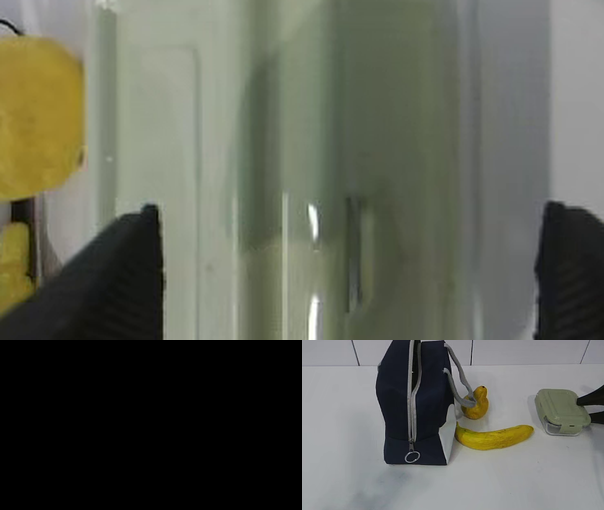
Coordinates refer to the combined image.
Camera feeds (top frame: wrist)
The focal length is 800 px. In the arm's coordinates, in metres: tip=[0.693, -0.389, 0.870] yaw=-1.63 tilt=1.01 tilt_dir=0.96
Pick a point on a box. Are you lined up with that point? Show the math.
Box: pixel (303, 219)
Where the gripper would land, going straight down: (584, 224)
Gap right in the image ≈ -0.012 m
Gap up in the image ≈ 0.004 m
Image right, in the arm's axes = (cos(yaw), sin(yaw)) = (cos(-1.63), sin(-1.63)) = (-0.059, -0.998)
Image up, in the arm's axes = (-sin(yaw), cos(yaw)) = (0.998, -0.059)
Move = gap right × image right + gap up × image up = -0.012 × (-0.059, -0.998) + 0.004 × (0.998, -0.059) = (0.005, 0.012) m
New position = tip + move = (0.693, -0.389) + (0.005, 0.012) = (0.698, -0.377) m
Length of the move = √(0.005² + 0.012²) = 0.013 m
Lined up (within 0.02 m)? 0.013 < 0.02, so yes
